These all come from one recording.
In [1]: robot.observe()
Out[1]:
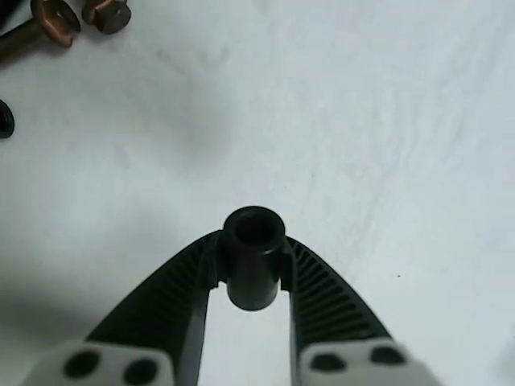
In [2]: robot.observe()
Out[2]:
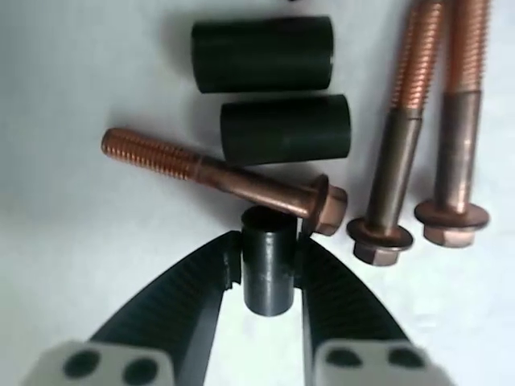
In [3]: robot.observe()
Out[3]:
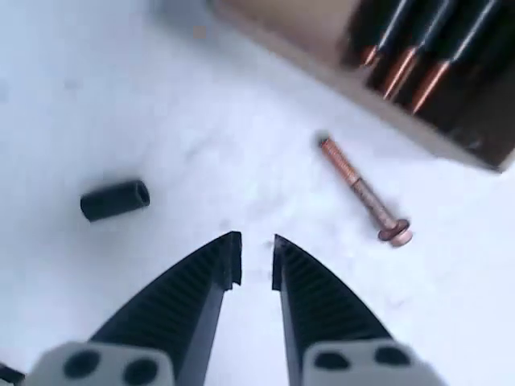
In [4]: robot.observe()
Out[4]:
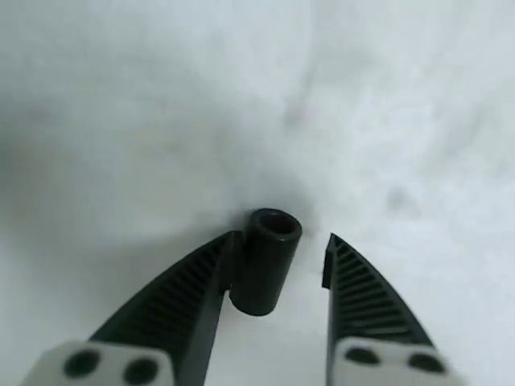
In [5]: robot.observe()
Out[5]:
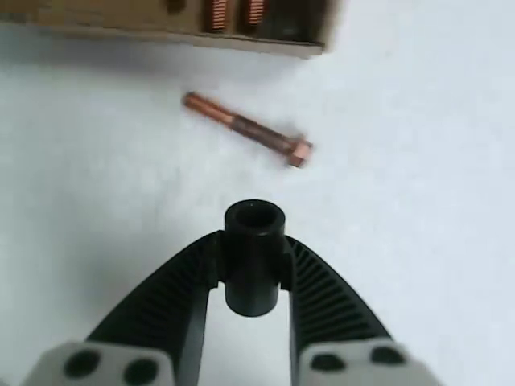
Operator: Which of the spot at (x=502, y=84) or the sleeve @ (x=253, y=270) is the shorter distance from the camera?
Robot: The sleeve @ (x=253, y=270).
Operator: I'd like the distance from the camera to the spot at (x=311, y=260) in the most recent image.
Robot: 11.9 cm.
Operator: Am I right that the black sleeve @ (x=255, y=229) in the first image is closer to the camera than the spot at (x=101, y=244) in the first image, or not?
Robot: Yes.
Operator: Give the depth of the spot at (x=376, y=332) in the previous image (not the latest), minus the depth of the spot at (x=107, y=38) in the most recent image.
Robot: -9.9 cm.
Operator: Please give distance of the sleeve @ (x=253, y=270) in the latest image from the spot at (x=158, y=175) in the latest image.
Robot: 11.1 cm.
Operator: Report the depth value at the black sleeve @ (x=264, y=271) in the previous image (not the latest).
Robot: 12.1 cm.
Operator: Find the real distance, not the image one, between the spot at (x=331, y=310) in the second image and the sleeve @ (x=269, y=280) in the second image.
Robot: 2.7 cm.
